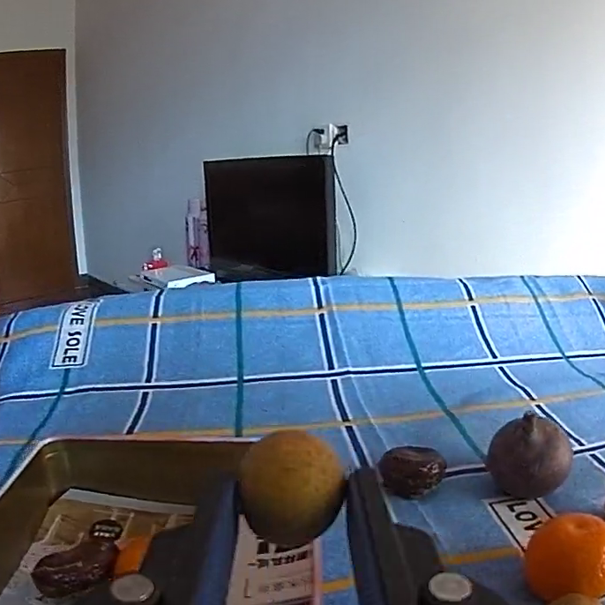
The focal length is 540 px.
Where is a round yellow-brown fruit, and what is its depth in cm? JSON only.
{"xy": [288, 472], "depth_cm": 11.3}
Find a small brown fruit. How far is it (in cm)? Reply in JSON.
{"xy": [528, 456], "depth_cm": 26.8}
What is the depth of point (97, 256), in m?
4.103
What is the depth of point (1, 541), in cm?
21.5
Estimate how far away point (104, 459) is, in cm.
27.8
